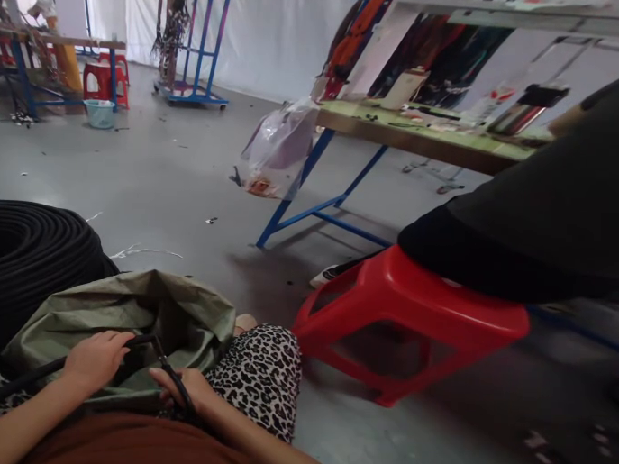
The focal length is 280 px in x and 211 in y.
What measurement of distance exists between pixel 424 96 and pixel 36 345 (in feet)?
15.34

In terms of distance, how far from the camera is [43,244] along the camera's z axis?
0.59 m

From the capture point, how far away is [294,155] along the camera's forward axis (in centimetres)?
112.5

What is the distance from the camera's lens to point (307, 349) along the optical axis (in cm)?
92.1

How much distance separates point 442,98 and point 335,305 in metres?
4.37

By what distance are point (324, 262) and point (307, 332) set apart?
66.2 cm

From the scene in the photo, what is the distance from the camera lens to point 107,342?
0.33m

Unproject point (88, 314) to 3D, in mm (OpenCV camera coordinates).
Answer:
(-507, 268, 537)

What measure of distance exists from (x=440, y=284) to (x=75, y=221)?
3.381 feet

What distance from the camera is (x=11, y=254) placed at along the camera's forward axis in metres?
0.52

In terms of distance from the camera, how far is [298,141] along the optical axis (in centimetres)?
109.0

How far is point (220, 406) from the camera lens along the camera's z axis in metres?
0.36

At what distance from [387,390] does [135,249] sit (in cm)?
107.9

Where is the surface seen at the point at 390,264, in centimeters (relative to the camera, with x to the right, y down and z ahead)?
(18.4, 11.3, 85.6)

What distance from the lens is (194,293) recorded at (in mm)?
689

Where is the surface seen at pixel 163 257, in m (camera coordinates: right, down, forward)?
(-0.600, 0.145, 1.119)

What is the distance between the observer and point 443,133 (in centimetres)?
105.0

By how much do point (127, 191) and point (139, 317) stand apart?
1.19m
